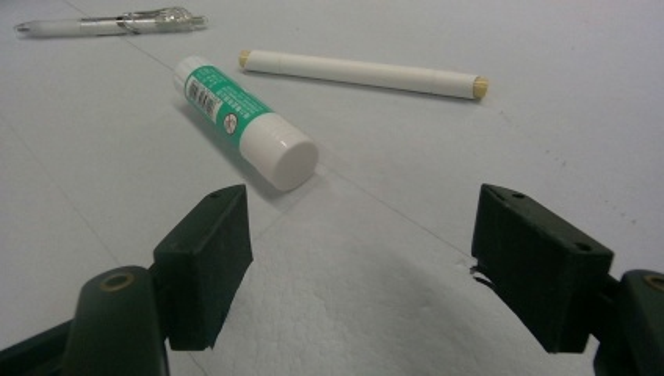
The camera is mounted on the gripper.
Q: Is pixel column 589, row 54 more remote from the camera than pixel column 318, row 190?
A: Yes.
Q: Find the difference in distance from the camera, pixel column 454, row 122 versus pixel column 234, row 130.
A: About 0.025 meters.
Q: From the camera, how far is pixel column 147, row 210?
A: About 0.154 meters.
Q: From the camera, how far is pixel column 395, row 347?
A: About 0.113 meters.
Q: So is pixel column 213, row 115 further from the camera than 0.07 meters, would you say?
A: Yes.
